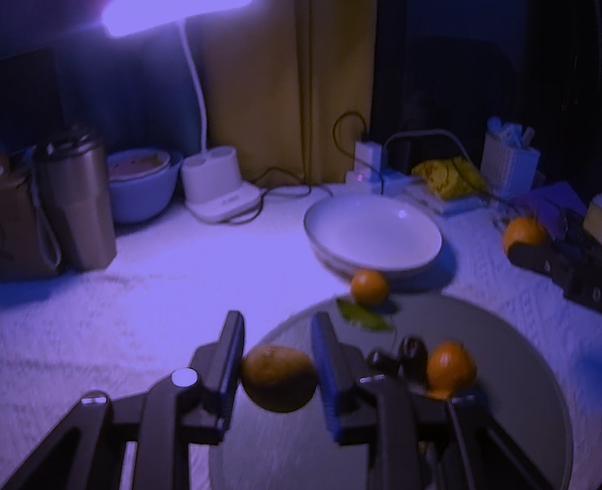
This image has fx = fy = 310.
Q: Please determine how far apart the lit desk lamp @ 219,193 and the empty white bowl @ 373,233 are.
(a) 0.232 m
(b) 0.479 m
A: a
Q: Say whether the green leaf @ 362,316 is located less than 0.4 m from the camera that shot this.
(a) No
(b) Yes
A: b
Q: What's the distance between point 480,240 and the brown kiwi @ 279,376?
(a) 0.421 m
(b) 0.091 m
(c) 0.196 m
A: a
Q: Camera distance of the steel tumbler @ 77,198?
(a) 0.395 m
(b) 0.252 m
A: b
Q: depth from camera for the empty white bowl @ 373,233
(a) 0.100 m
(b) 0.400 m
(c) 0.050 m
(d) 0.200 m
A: b
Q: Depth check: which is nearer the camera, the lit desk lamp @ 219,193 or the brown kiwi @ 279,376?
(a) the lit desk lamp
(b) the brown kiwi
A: b
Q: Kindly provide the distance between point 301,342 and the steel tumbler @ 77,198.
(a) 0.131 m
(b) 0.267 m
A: b
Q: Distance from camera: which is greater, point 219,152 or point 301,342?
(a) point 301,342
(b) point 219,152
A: b
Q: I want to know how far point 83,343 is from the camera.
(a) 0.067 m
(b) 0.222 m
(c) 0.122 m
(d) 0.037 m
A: b
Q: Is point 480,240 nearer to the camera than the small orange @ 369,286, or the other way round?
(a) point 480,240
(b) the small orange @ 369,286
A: b
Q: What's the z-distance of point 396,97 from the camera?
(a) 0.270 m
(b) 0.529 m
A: b
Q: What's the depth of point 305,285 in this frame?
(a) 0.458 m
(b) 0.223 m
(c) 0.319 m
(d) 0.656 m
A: c
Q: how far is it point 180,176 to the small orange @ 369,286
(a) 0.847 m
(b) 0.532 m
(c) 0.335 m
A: c
